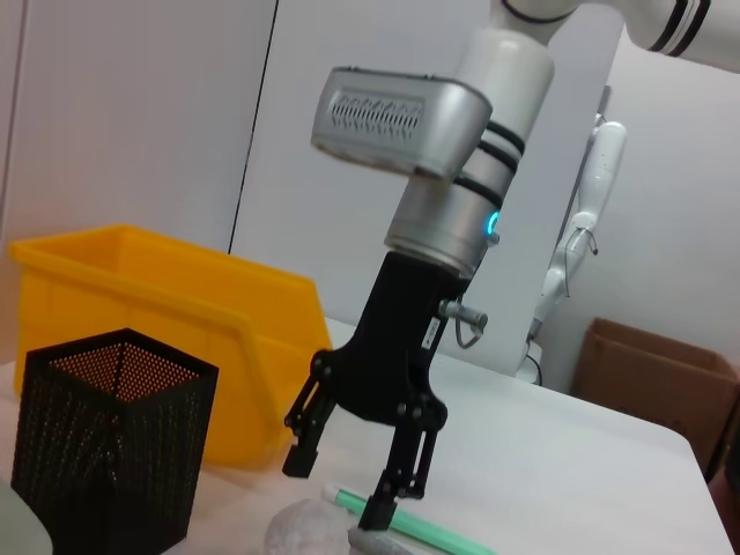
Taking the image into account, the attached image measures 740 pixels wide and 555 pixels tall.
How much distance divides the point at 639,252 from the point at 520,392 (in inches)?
83.75

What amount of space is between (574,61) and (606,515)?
0.491m

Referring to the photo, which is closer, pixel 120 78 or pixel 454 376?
pixel 120 78

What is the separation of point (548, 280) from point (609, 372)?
21.08 inches

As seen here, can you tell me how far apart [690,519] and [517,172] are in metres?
0.419

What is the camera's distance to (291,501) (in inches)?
19.34

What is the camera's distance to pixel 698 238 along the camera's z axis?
2677 millimetres

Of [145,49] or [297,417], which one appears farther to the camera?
[145,49]

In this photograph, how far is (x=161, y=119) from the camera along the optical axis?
2.323ft

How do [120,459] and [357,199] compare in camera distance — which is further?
[357,199]

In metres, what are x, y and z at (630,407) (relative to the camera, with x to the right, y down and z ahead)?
(0.978, 0.463, 2.591)

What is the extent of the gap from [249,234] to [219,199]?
80 millimetres

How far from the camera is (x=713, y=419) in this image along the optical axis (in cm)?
252.1

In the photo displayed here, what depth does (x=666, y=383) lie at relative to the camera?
253.7 centimetres

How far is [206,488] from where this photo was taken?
0.481 m

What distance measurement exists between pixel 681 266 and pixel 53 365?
2.731m

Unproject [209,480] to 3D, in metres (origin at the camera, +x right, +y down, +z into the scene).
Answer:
(-0.106, 0.139, 0.491)

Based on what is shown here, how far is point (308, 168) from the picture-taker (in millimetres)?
912

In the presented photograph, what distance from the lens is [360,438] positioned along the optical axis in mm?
609

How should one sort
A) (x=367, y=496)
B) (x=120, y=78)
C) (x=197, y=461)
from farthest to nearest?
(x=120, y=78) → (x=367, y=496) → (x=197, y=461)

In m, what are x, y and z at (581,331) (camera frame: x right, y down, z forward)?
(0.884, 0.204, 2.862)

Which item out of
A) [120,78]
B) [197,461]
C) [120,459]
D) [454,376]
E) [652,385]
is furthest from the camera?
[652,385]

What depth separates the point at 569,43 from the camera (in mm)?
797
